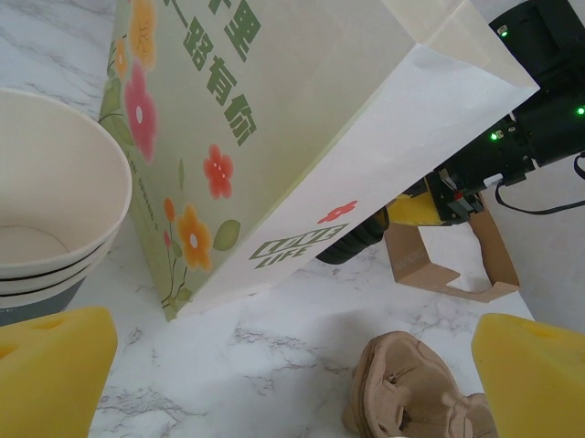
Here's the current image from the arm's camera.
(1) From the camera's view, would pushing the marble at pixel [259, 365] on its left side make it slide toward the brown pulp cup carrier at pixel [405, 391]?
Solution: yes
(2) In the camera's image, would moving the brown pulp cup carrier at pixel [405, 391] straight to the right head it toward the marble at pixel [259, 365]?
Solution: no
